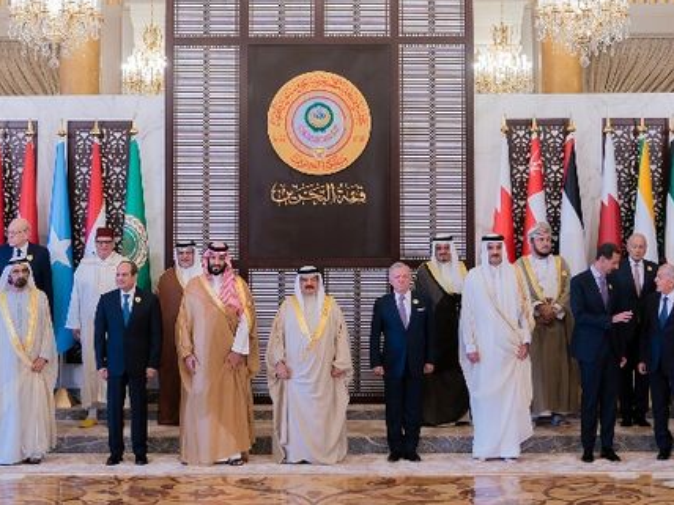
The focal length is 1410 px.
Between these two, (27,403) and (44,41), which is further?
(44,41)

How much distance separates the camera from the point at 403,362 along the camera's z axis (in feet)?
27.9

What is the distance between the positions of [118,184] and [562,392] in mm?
3243

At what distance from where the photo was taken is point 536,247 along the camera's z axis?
9055mm

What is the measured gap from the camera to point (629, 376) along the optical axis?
354 inches

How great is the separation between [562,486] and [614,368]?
3.65ft

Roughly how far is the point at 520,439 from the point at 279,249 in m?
2.08

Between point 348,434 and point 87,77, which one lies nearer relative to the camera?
point 348,434

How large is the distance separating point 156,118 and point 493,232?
7.91 ft

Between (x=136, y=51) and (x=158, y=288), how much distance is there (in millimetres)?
6143

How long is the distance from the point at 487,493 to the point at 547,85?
518cm

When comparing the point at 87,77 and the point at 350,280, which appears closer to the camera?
the point at 350,280

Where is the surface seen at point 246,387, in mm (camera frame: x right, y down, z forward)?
(-539, 802, 8407)

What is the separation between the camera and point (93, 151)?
9440 mm

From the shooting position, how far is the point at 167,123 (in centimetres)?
945

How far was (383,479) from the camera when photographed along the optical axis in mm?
7870

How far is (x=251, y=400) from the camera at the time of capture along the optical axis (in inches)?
334

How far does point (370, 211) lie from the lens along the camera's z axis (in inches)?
372

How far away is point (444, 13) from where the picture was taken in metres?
9.59

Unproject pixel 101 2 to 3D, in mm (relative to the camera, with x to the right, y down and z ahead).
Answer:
(-1863, -1979, 10999)

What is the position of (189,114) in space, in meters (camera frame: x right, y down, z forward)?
(-1.00, -0.94, 9.48)
